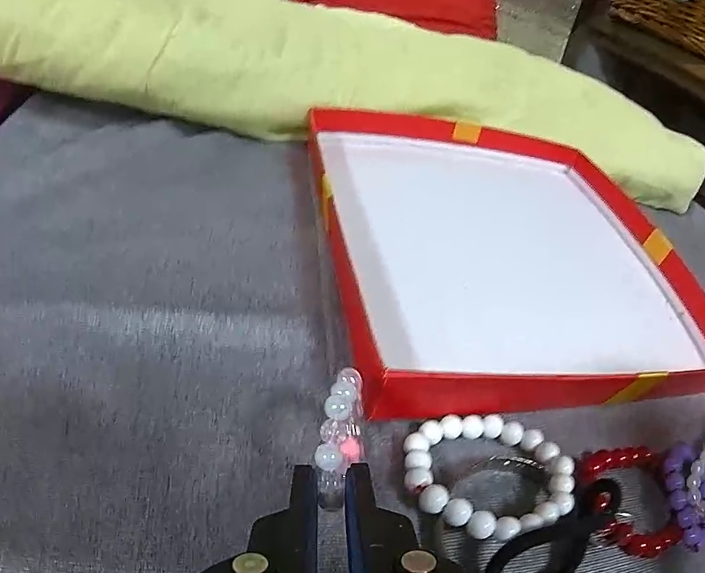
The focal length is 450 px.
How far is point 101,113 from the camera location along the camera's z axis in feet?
1.099

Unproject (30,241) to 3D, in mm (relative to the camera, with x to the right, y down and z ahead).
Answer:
(-187, -35, 212)

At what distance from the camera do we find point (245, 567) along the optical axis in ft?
0.222

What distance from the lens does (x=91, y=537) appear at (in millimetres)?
110

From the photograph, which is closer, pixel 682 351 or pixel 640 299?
pixel 682 351

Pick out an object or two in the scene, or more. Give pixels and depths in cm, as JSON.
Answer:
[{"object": "red box", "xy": [542, 384], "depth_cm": 16.6}]

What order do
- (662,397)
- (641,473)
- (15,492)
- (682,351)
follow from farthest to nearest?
(682,351), (662,397), (641,473), (15,492)

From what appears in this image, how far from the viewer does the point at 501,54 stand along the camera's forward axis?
448mm

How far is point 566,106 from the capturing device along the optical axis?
422mm

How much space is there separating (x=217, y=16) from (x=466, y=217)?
0.917 feet

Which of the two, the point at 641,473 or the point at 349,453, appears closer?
the point at 349,453

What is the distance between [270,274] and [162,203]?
3.76 inches

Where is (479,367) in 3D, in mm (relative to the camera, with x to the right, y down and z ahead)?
(58, 35, 192)

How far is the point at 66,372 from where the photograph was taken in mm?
156

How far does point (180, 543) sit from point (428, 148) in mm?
342

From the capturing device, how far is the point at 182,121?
0.345 m

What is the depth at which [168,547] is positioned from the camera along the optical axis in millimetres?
115

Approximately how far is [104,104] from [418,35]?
0.311m
